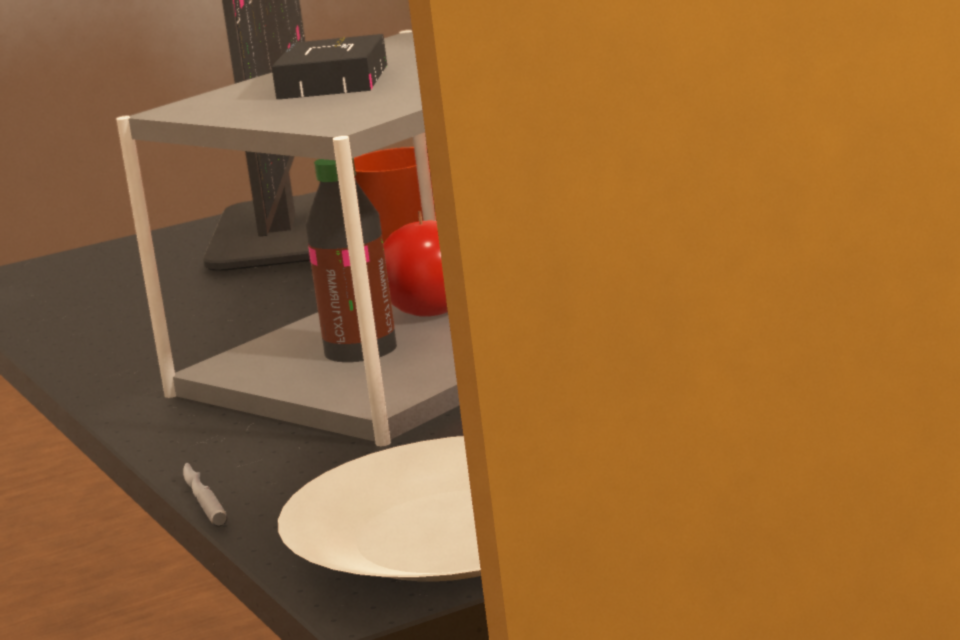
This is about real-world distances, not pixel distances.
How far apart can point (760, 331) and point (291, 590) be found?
0.421 meters

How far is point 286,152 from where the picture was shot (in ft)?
4.657

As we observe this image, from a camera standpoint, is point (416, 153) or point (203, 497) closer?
point (203, 497)

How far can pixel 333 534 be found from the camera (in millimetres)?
1281

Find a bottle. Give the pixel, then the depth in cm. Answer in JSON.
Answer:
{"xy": [339, 273], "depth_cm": 154.9}

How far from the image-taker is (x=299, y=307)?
177.8 cm

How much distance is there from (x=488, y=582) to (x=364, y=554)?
36.7cm

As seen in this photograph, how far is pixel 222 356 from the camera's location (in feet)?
5.321

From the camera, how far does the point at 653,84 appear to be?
868 mm

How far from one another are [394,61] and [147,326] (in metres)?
0.342

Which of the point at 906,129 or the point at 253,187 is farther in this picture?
the point at 253,187

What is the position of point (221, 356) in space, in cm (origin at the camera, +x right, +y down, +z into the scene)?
(-20.4, 2.9, 162.2)

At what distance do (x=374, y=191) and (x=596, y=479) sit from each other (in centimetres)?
92.1

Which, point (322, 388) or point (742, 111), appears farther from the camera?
point (322, 388)

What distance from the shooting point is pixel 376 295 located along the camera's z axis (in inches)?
61.53

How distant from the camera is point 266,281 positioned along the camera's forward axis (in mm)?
1866

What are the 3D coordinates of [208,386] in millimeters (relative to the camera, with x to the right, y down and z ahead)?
(-206, 50, 1562)

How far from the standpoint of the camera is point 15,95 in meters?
4.769
